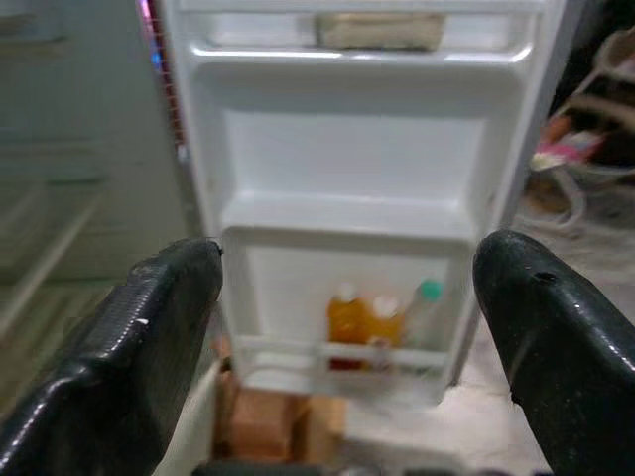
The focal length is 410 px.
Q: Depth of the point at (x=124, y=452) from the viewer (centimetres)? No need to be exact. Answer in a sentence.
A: The distance from the camera to the point at (x=124, y=452) is 6 cm.
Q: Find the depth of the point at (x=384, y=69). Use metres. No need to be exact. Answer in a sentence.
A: The point at (x=384, y=69) lies at roughly 0.39 m from the camera.
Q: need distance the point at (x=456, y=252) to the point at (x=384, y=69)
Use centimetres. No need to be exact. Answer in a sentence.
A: The segment joining the point at (x=456, y=252) and the point at (x=384, y=69) has a length of 24 cm.
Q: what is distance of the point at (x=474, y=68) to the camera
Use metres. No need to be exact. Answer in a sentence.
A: Measured from the camera, the point at (x=474, y=68) is 0.38 m away.
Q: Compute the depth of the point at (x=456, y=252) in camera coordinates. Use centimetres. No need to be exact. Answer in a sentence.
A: In camera coordinates, the point at (x=456, y=252) has a depth of 50 cm.
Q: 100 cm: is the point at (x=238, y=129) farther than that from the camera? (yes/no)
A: No
